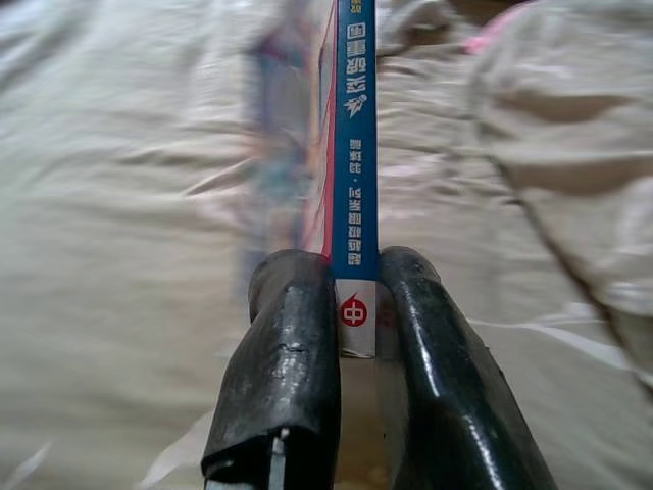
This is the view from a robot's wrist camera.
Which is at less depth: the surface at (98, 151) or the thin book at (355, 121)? the thin book at (355, 121)
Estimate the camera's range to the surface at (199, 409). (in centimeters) 23.4 cm
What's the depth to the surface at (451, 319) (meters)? 0.068 m
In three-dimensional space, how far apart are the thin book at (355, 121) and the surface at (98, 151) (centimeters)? 34.5 cm
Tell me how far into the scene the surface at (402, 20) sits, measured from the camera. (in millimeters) 518 mm
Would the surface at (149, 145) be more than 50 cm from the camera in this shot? nope
